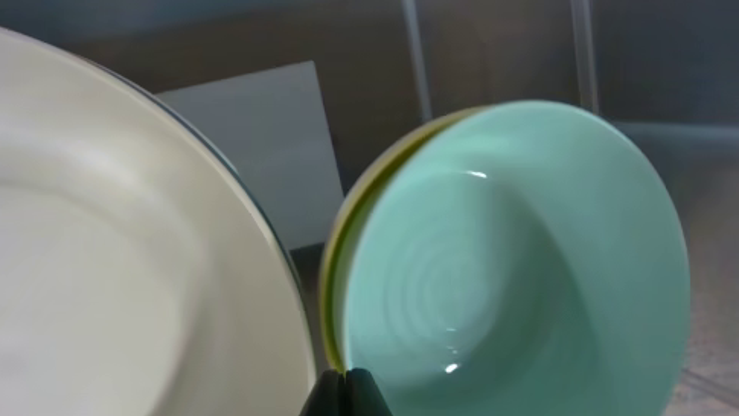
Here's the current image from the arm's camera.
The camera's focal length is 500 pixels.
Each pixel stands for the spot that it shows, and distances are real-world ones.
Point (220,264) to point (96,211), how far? 4.8 centimeters
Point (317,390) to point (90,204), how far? 12.4 centimeters
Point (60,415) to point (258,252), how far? 10.8 centimeters
